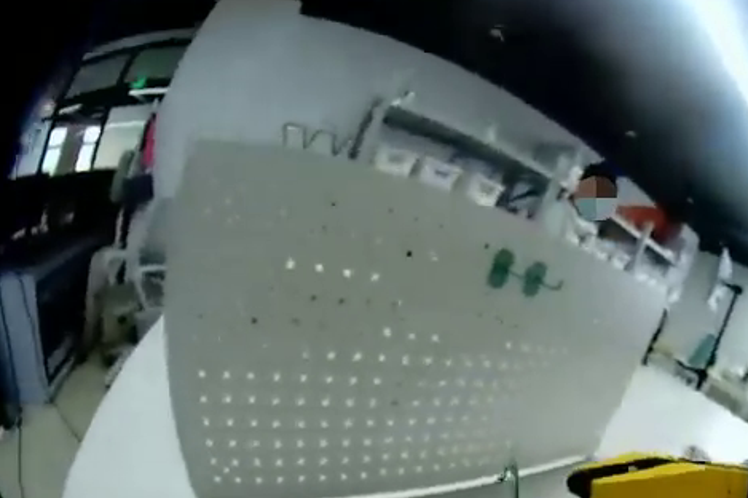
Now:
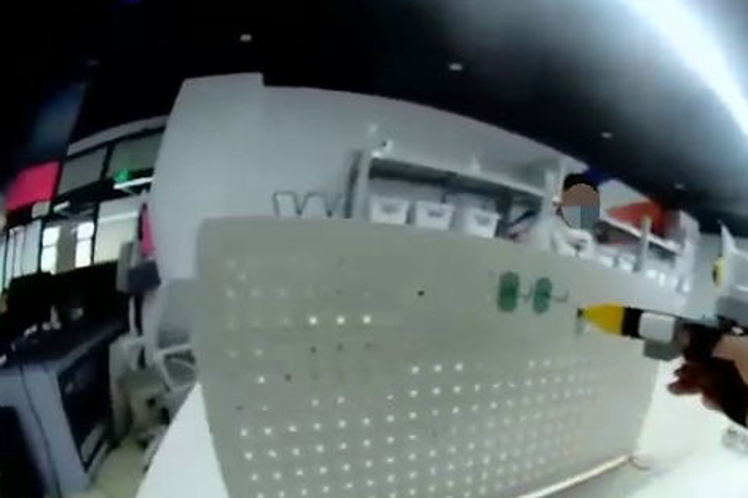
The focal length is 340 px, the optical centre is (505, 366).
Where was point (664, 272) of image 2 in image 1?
[655, 278]
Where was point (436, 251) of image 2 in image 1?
[435, 212]
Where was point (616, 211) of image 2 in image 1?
[622, 209]
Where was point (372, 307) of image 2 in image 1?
[356, 259]
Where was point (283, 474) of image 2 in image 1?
[235, 422]
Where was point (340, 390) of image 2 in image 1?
[307, 342]
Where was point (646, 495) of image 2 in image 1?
out of view
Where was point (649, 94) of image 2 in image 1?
[682, 105]
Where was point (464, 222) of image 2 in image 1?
[468, 187]
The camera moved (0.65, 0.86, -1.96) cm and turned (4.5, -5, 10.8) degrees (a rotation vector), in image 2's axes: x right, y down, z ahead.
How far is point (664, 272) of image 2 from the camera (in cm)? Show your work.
In image 1: (655, 278)
Lens distortion: too large to triangulate
Depth by eye ≈ 432.7 cm
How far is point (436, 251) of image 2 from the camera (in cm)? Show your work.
In image 1: (435, 212)
Lens distortion: too large to triangulate
Depth by eye ≈ 31.2 cm
